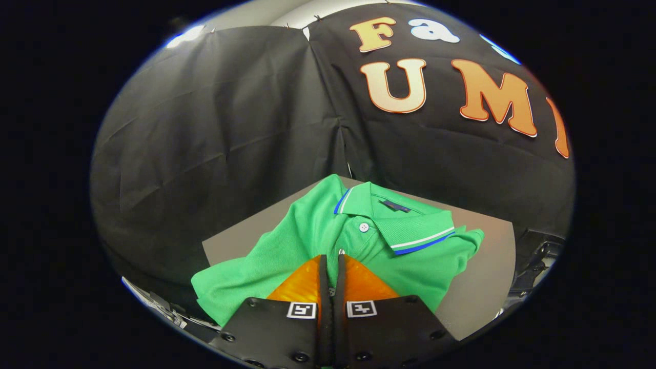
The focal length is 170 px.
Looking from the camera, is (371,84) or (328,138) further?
(328,138)

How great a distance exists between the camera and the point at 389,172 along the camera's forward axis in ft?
3.153

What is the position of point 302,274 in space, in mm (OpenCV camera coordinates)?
(-21, 68, 105)

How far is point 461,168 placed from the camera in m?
0.588

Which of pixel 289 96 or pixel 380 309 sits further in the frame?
pixel 289 96

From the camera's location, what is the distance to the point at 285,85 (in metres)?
0.702

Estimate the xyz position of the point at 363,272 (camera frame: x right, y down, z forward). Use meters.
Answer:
(0.022, 0.067, 0.106)

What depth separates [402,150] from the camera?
2.675 ft

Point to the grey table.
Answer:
(487, 266)

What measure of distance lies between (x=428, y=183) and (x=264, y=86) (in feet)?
3.335

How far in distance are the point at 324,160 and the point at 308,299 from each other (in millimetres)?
997

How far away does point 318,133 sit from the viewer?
940 millimetres

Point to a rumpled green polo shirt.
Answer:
[308,240]

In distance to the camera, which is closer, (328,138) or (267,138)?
(267,138)

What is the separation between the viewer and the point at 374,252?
158mm

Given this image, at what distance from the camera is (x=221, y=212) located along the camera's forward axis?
0.667 meters

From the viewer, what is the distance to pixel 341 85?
0.853m

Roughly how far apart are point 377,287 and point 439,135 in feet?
2.547

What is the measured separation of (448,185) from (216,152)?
1094 millimetres
